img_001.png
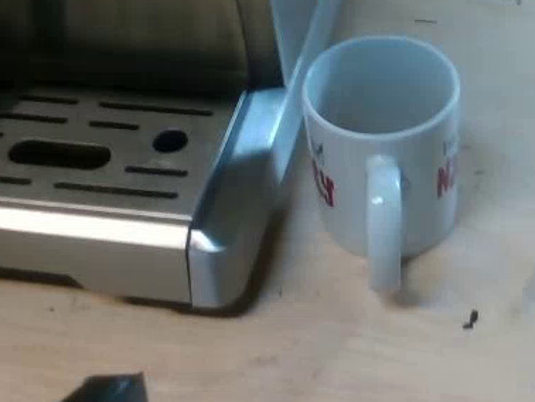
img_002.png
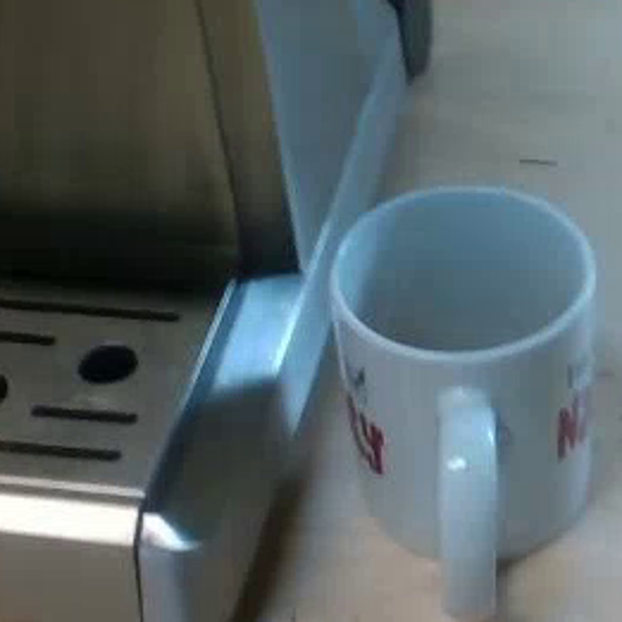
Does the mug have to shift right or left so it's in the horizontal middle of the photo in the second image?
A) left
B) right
A) left
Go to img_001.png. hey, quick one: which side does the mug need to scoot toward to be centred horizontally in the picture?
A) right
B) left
B) left
